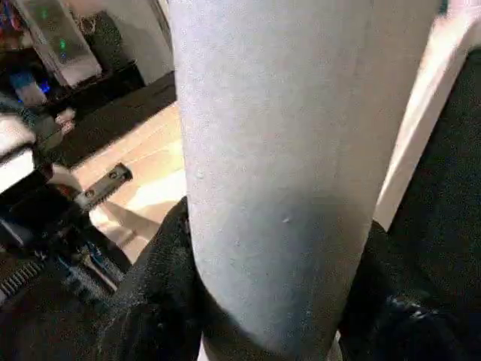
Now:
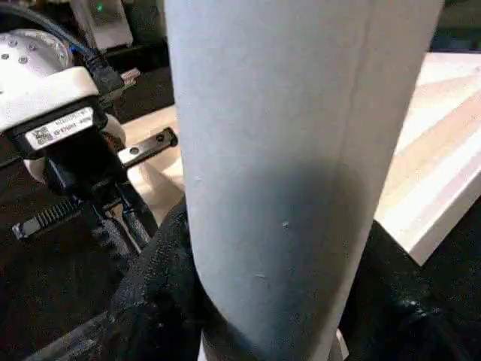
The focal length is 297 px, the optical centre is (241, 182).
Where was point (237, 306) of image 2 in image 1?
moved
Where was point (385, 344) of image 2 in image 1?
on the gripper
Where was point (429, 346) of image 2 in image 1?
on the gripper
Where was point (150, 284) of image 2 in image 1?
on the gripper
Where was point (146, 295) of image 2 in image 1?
on the gripper
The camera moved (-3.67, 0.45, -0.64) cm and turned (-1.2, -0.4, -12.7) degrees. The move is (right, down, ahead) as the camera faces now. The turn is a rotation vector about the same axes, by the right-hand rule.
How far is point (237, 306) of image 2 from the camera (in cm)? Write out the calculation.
Same point in image 1: it moved, so can't triangulate
Depth ≈ 6.7 cm
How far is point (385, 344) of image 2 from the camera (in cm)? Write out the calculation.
Same point in image 1: it moves with the camera, so can't triangulate
Depth ≈ 6.5 cm
